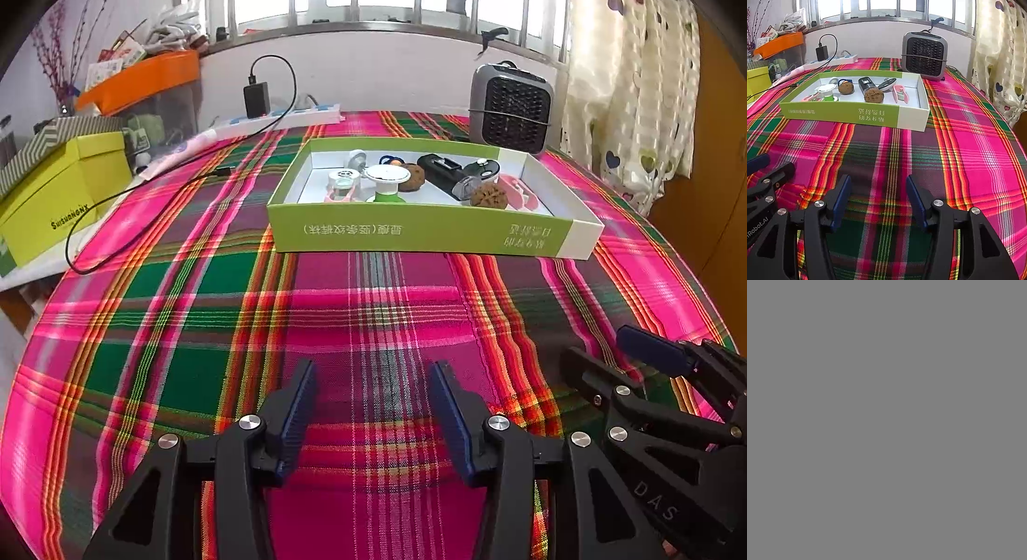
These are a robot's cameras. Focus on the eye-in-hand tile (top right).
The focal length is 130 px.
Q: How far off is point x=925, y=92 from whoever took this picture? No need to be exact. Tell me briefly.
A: 18 cm.
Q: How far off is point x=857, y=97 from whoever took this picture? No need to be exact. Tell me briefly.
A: 24 cm.
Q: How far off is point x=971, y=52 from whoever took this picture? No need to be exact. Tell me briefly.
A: 49 cm.
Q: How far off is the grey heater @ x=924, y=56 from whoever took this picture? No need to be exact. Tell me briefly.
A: 28 cm.
